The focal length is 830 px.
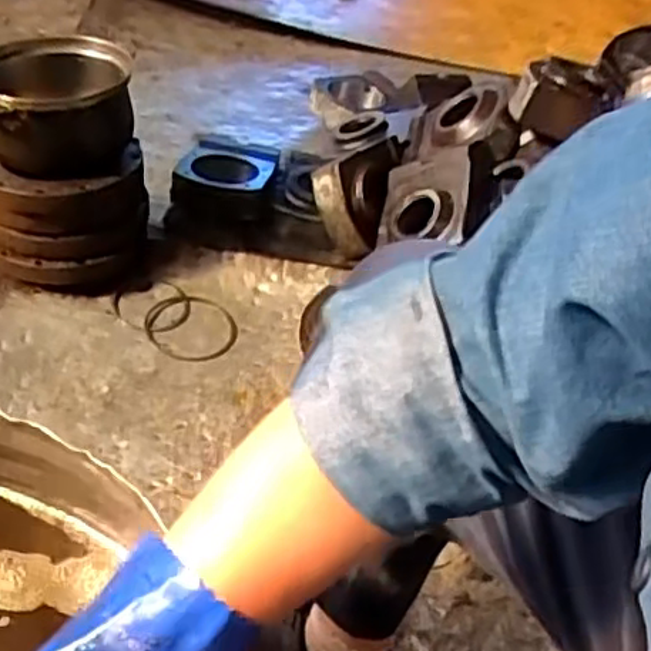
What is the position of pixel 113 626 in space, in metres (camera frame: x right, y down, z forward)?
(-0.092, 0.131, 0.341)

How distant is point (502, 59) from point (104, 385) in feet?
4.390

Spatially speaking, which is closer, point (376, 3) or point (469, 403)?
point (469, 403)

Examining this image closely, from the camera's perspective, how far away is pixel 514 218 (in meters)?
0.324

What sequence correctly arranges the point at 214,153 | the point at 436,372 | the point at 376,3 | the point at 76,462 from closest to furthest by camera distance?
the point at 436,372 → the point at 76,462 → the point at 214,153 → the point at 376,3

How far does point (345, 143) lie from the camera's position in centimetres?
147.3

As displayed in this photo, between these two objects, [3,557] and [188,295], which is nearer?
[3,557]

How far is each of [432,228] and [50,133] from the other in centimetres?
56.9

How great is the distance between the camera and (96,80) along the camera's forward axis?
1.204 meters

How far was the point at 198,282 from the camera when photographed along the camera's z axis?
1238mm

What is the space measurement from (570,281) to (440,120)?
3.874 feet

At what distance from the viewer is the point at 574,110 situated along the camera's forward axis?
138.6 cm

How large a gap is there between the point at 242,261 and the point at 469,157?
1.233 ft

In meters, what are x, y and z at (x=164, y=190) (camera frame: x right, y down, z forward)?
(-0.282, -0.232, 1.444)

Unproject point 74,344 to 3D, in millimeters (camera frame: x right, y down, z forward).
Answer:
(-347, 25, 1115)

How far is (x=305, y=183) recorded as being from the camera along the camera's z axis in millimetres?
1373

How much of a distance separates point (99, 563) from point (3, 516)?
0.085 m

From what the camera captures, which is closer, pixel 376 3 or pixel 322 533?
pixel 322 533

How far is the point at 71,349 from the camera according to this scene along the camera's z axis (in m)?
1.109

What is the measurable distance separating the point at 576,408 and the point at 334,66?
1520mm

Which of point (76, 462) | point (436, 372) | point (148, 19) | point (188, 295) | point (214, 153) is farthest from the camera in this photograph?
point (148, 19)

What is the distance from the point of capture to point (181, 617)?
0.343 metres

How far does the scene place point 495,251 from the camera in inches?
12.61
